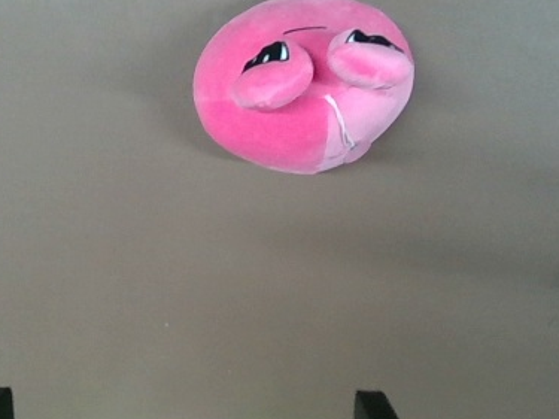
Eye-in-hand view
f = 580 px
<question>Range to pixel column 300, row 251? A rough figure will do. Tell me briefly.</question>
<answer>615 millimetres, roughly.</answer>
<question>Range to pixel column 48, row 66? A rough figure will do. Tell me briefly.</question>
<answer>550 millimetres, roughly.</answer>
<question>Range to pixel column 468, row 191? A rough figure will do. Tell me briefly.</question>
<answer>607 millimetres, roughly.</answer>
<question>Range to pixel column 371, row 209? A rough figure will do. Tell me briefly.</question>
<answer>607 millimetres, roughly.</answer>
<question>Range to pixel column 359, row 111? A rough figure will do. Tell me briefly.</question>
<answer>452 millimetres, roughly.</answer>
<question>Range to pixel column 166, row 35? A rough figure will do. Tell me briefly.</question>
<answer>548 millimetres, roughly.</answer>
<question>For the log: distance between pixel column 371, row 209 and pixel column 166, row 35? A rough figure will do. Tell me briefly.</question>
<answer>Roughly 270 millimetres.</answer>
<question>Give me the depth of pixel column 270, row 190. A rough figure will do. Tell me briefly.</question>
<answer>About 595 millimetres.</answer>
